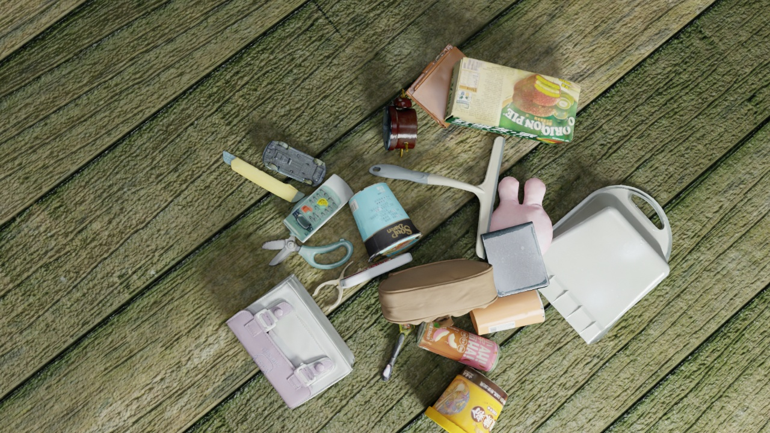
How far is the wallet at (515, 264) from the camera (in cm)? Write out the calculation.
Endpoints: (506, 228), (525, 291)
True span ≈ 11.9 cm
Span in pixels = √((525 - 506)² + (291 - 228)²) = 66 px
Focal length ≈ 550 px
Depth = focal length · true span / span in pixels = 550 · 11.9 / 66 = 99.2 cm
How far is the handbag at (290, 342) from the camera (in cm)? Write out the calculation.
Endpoints: (261, 297), (327, 388)
True span ≈ 19.9 cm
Span in pixels = √((327 - 261)² + (388 - 297)²) = 112 px
Depth = focal length · true span / span in pixels = 550 · 19.9 / 112 = 97.7 cm
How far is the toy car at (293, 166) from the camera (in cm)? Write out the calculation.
Endpoints: (264, 149), (323, 178)
True span ≈ 12.3 cm
Span in pixels = √((323 - 264)² + (178 - 149)²) = 66 px
Depth = focal length · true span / span in pixels = 550 · 12.3 / 66 = 102.5 cm
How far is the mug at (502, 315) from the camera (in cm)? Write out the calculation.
Endpoints: (471, 320), (543, 304)
True span ≈ 13.6 cm
Span in pixels = √((543 - 471)² + (320 - 304)²) = 74 px
Depth = focal length · true span / span in pixels = 550 · 13.6 / 74 = 101.1 cm
